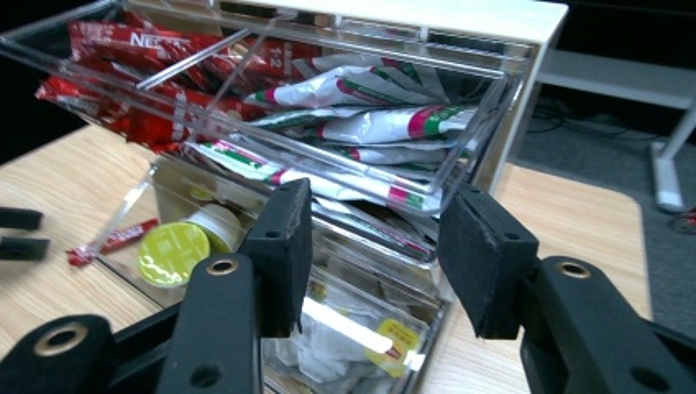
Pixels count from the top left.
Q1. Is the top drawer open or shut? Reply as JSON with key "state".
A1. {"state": "open"}

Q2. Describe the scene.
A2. A clear plastic organizer with drawers stands on a light wooden table, holding red and white packets along with some small pods. Black gripper fingers reach in from the bottom of the view. Behind the table there is a dark carpeted floor and part of a white furniture leg.

Q3. Let me check the distance from the point @ column 394, row 337 to the point @ column 173, row 251. Round it. Use a full sentence.
A3. As the crow flies, the point @ column 394, row 337 to the point @ column 173, row 251 is 7in.

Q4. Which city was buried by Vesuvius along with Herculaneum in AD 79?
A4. Pompeii was buried by the eruption of Vesuvius in AD 79.

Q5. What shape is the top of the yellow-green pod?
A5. Round, like a disc.

Q6. In this picture, how far from the camera is the point @ column 394, row 337? Round it. Use a full sentence.
A6. Looking through the camera, the point @ column 394, row 337 is about 9in away.

